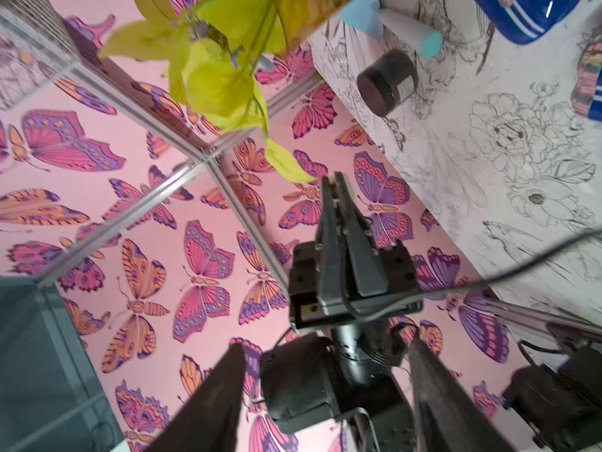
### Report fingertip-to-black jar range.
About 361 mm.

